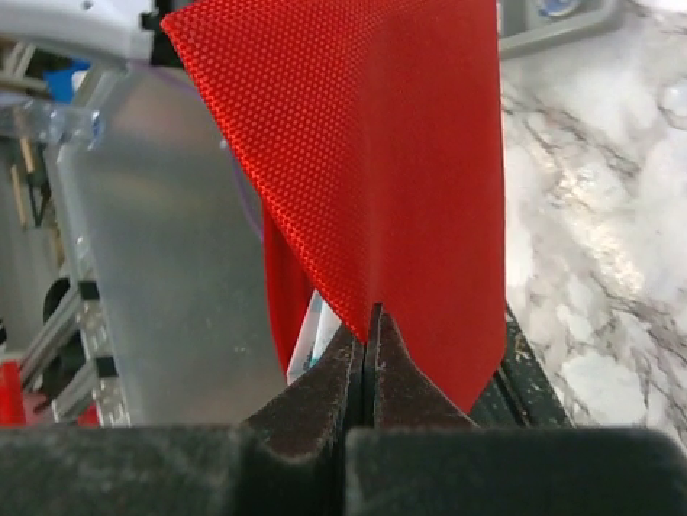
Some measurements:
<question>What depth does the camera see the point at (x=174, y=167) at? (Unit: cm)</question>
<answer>Estimated at 68.6 centimetres.</answer>
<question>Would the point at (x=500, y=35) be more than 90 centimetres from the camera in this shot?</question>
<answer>Nope.</answer>
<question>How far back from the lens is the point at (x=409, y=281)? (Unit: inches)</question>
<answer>It's 5.9 inches away.</answer>
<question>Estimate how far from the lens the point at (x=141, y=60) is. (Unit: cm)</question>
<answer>It's roughly 43.7 centimetres from the lens.</answer>
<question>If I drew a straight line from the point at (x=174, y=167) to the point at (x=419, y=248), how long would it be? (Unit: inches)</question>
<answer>My estimate is 23.0 inches.</answer>
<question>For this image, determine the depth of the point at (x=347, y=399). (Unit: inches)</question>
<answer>About 3.5 inches from the camera.</answer>
